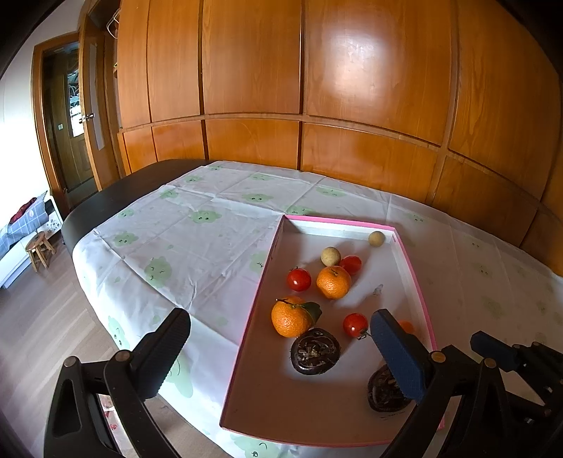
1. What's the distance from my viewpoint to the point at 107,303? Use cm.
approximately 23.3 cm
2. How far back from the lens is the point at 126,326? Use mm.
approximately 211 mm
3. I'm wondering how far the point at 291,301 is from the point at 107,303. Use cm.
approximately 26.7 cm
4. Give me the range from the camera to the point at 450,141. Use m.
approximately 0.353 m
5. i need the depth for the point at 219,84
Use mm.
approximately 541 mm
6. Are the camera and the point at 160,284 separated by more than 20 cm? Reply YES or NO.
YES
